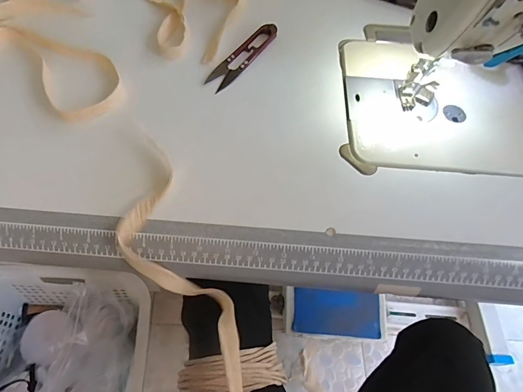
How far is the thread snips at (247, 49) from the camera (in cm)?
39.8
